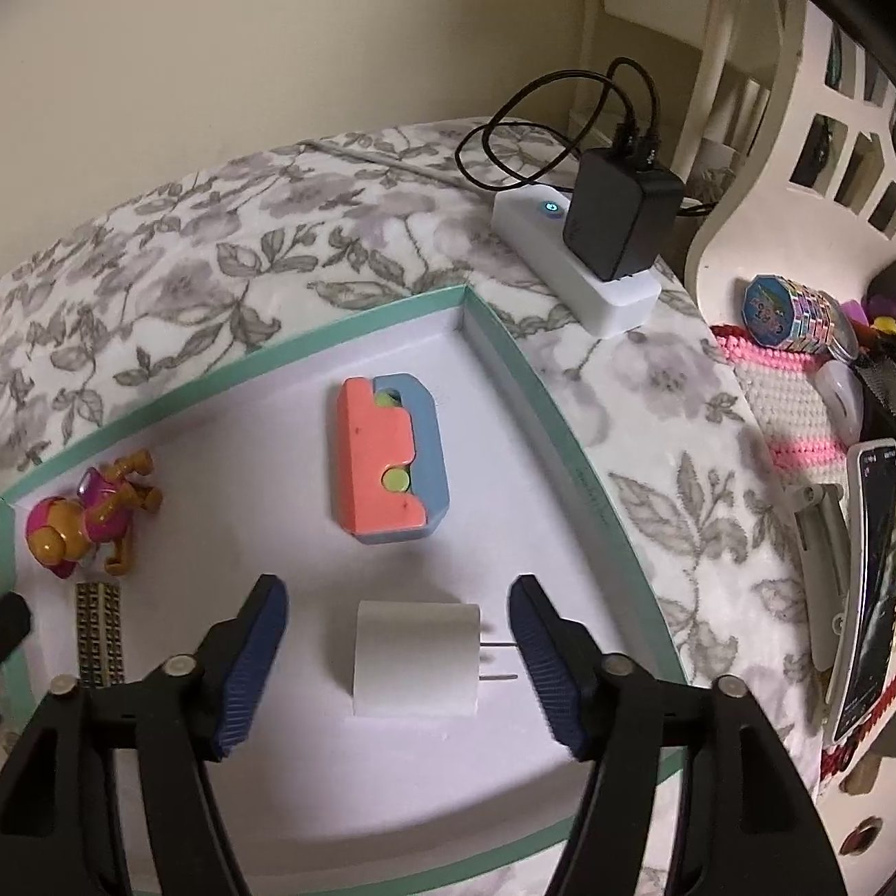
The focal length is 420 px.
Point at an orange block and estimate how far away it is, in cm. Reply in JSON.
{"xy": [375, 437], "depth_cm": 16.8}
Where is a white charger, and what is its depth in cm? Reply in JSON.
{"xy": [528, 216], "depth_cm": 21.1}
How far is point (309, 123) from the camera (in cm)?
31.6
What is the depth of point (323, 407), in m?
0.198
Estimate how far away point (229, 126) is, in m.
0.296
